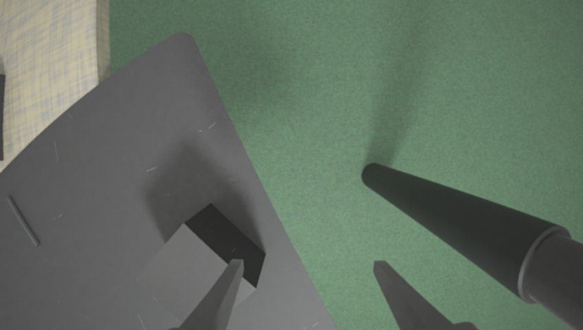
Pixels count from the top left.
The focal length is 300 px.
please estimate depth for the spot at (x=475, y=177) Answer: Close to 101.8 centimetres.
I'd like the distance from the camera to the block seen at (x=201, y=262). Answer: I'd estimate 18.0 centimetres.
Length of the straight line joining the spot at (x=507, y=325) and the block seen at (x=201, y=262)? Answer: Looks like 162.7 centimetres.
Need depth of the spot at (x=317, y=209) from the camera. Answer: Roughly 104.1 centimetres.
